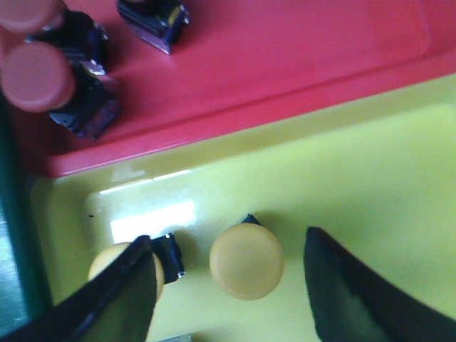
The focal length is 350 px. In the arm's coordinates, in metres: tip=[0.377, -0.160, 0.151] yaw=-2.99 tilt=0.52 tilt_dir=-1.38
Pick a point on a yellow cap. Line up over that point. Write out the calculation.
Yellow cap: pixel (246, 260)
Spot straight below the gripper: (237, 246)
Offset right in the picture ≈ 0.004 m
Offset up in the picture ≈ -0.007 m
Picture right, in the arm's axes = (cos(yaw), sin(yaw)) = (cos(-2.99), sin(-2.99)) = (-0.989, -0.151)
Picture up, in the arm's axes = (-sin(yaw), cos(yaw)) = (0.151, -0.989)
Move = offset right × picture right + offset up × picture up = 0.004 × (-0.989, -0.151) + (-0.007) × (0.151, -0.989) = (-0.005, 0.006) m
Target = tip + move = (0.377, -0.160) + (-0.005, 0.006) = (0.372, -0.154) m
Distance to move = √((-0.005)² + 0.006²) = 0.008 m
Lined up before the move (within 0.02 m)? 0.008 < 0.02, so yes
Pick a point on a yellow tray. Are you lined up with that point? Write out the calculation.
Yellow tray: pixel (361, 169)
Spot straight below the gripper: (237, 246)
Offset right in the picture ≈ 0.089 m
Offset up in the picture ≈ 0.047 m
Picture right, in the arm's axes = (cos(yaw), sin(yaw)) = (cos(-2.99), sin(-2.99)) = (-0.989, -0.151)
Picture up, in the arm's axes = (-sin(yaw), cos(yaw)) = (0.151, -0.989)
Move = offset right × picture right + offset up × picture up = 0.089 × (-0.989, -0.151) + 0.047 × (0.151, -0.989) = (-0.081, -0.060) m
Target = tip + move = (0.377, -0.160) + (-0.081, -0.060) = (0.296, -0.220) m
Distance to move = √((-0.081)² + (-0.060)²) = 0.101 m
Lined up (within 0.02 m)? 0.101 ≥ 0.02, so no
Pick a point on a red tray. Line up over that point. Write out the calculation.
Red tray: pixel (254, 62)
Spot straight below the gripper: (237, 246)
Offset right in the picture ≈ 0.016 m
Offset up in the picture ≈ 0.128 m
Picture right, in the arm's axes = (cos(yaw), sin(yaw)) = (cos(-2.99), sin(-2.99)) = (-0.989, -0.151)
Picture up, in the arm's axes = (-sin(yaw), cos(yaw)) = (0.151, -0.989)
Move = offset right × picture right + offset up × picture up = 0.016 × (-0.989, -0.151) + 0.128 × (0.151, -0.989) = (0.004, -0.129) m
Target = tip + move = (0.377, -0.160) + (0.004, -0.129) = (0.381, -0.289) m
Distance to move = √(0.004² + (-0.129)²) = 0.129 m
Lined up before the move (within 0.02 m)? 0.129 ≥ 0.02, so no
